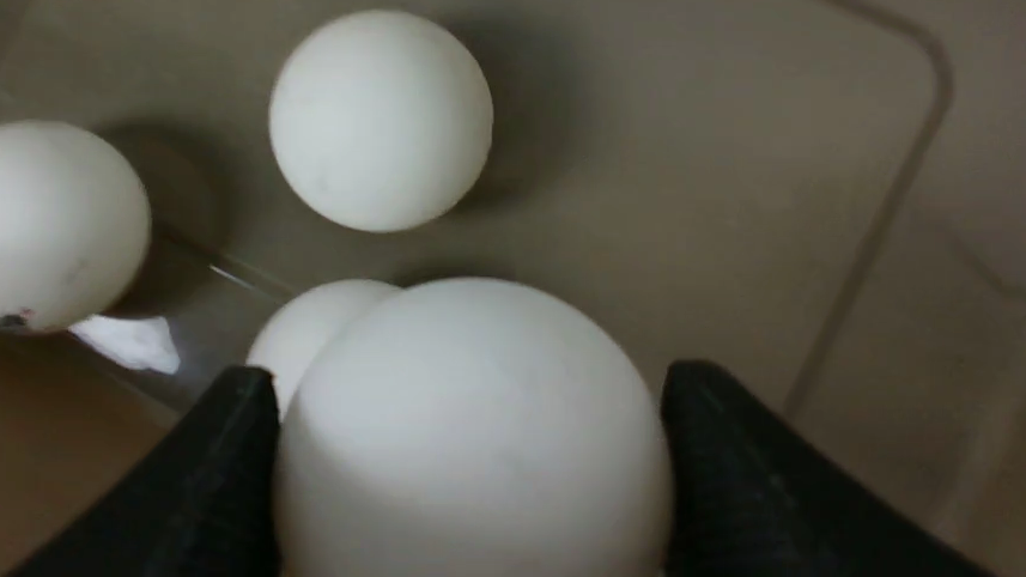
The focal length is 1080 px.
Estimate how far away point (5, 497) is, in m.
0.177
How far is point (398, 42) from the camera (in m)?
0.209
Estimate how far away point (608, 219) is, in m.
0.231
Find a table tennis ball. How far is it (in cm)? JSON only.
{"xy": [32, 222], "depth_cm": 20.8}
